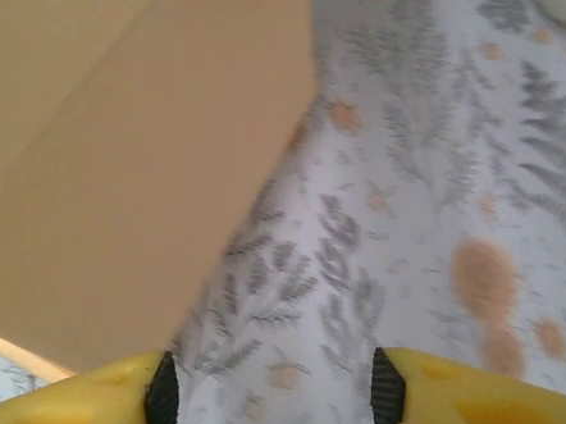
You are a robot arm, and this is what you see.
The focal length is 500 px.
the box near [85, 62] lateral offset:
left 3.8 centimeters
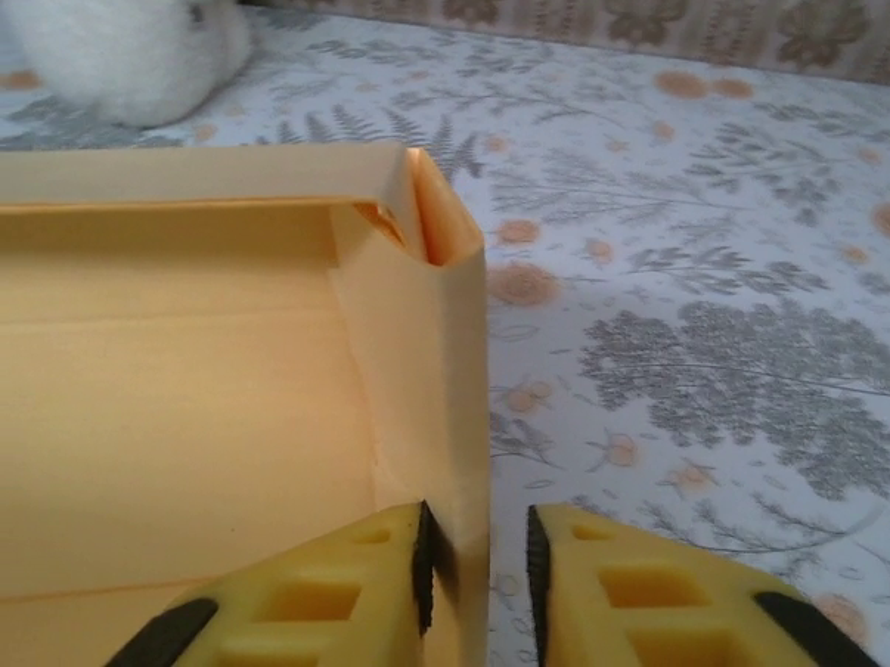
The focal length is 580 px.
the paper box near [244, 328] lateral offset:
left 4.8 centimeters
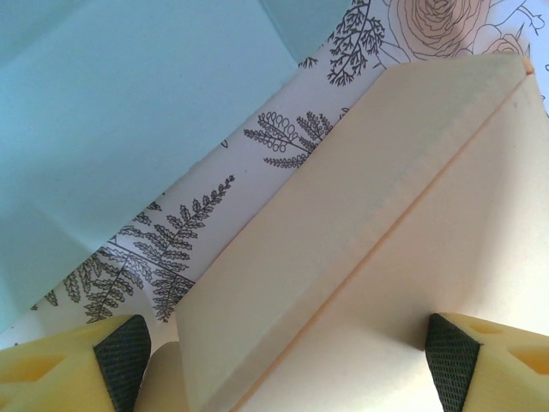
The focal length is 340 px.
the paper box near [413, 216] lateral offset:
right 2.8 centimeters
